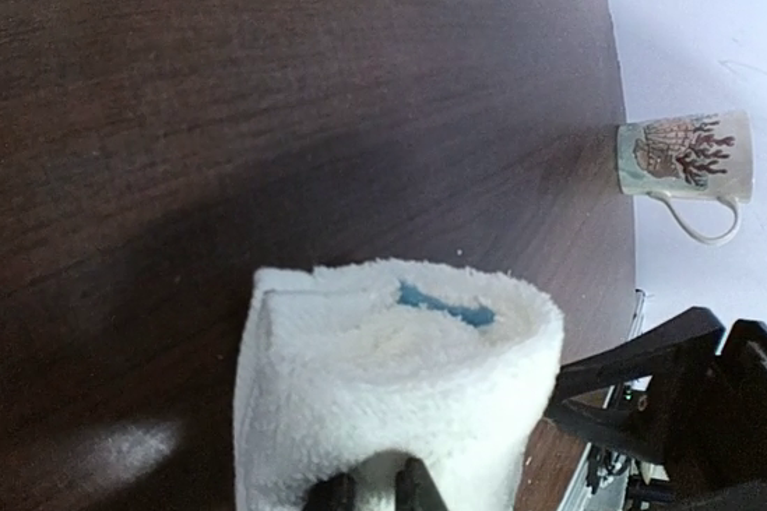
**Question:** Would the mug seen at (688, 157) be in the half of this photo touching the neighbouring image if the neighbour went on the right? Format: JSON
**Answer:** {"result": "yes"}

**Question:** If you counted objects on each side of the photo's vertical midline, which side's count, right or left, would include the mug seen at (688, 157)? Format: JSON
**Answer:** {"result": "right"}

